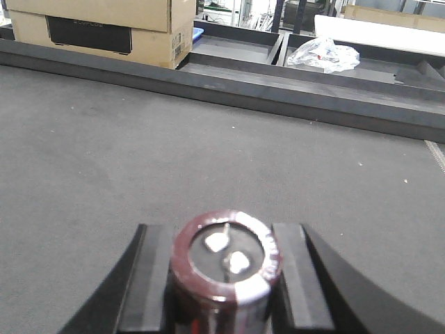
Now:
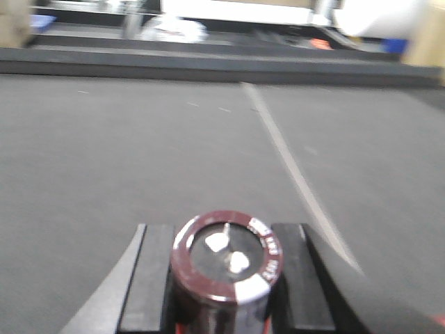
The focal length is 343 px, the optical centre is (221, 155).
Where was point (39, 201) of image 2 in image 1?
[49, 220]
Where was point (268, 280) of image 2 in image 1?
moved
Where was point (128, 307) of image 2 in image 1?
on the gripper
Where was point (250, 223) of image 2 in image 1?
moved
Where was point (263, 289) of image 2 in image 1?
moved
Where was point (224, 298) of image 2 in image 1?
moved
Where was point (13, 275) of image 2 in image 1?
[21, 304]
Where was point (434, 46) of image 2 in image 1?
out of view
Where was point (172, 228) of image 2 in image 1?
on the gripper
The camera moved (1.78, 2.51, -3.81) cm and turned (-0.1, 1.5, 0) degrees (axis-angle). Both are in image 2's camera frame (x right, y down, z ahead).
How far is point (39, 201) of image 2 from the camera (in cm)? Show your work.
Same point in image 1: (49, 220)
Lens distortion: small
With the camera's turn undone = (49, 220) rotated by (0.1, -1.5, 0) degrees = (38, 220)
Shift in y = 220 − 201 = 19 px
Pixels from centre = 220 − 155 = 65 px
Depth = (focal length × move down − pixels from centre × move ahead) / shift = (343 × 2.51 − 65 × (-3.81)) / 19 = (860.93 − (-247.65)) / 19 = 1108.58 / 19 = 58.3 cm
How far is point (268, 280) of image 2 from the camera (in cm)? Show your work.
Same point in image 1: it moved, so can't triangulate
Estimated depth ≈ 9.0 cm
